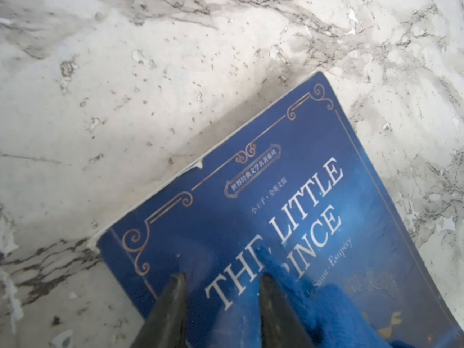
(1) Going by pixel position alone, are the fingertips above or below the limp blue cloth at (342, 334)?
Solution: The fingertips appear above the limp blue cloth at (342, 334) in the image.
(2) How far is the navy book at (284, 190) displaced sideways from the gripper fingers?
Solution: Probably 3.3 cm right.
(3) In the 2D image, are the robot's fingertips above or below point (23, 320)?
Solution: In the 2D image, the robot's fingertips are above point (23, 320).
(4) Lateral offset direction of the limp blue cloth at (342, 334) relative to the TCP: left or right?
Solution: Confirmed: right.
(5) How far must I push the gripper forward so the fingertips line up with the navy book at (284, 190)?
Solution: About 3.3 cm.
